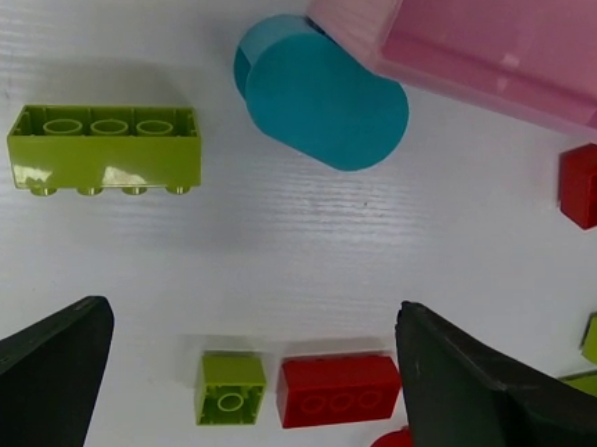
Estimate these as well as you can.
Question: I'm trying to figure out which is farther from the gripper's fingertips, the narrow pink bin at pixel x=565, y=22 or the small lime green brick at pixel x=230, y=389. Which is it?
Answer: the narrow pink bin

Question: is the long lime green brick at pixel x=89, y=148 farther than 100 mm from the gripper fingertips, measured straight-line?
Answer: no

